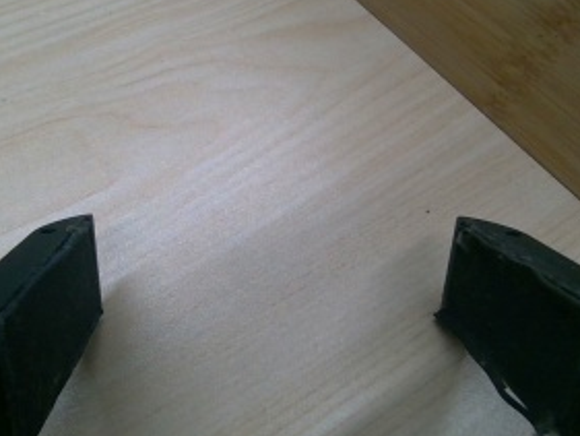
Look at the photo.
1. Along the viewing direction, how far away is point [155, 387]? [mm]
Around 91mm.
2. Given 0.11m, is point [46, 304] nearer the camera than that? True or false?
True
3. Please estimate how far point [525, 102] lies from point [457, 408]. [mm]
About 79mm apart.
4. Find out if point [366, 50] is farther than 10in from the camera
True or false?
False
